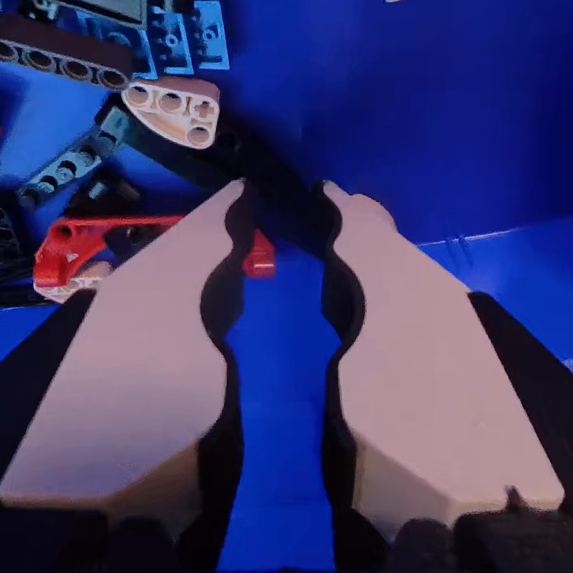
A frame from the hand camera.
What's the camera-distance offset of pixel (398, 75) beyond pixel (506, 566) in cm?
Around 7.6 centimeters, I think.
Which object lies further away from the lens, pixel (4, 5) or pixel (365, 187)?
Probably pixel (365, 187).
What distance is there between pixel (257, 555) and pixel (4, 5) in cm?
Somewhere around 14.1 centimeters.
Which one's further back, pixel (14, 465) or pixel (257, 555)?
The farther one is pixel (257, 555).
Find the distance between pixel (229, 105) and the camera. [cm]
I'd say 14.1 centimeters.
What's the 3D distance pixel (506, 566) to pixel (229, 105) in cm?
They're about 11.7 centimeters apart.
